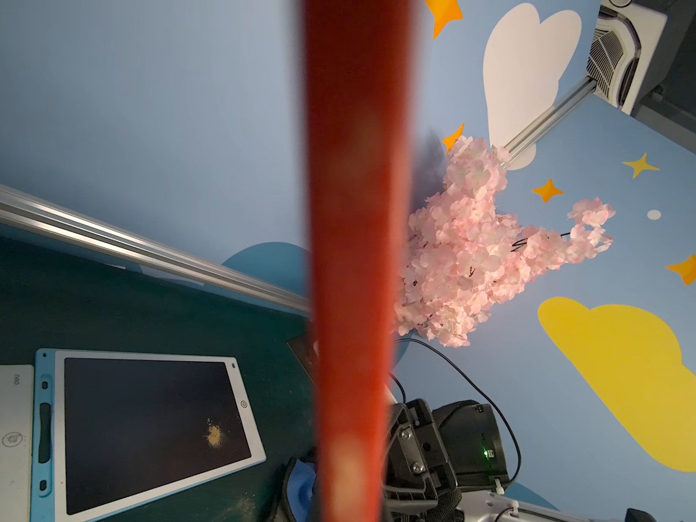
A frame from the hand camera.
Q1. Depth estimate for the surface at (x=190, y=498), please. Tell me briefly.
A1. I'd estimate 13.5 inches.

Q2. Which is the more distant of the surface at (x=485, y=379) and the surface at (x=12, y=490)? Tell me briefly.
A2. The surface at (x=485, y=379) lies farther out.

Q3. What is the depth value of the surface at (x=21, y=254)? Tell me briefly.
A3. The depth is 14.7 inches.

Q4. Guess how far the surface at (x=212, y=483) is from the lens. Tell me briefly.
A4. About 14.6 inches.

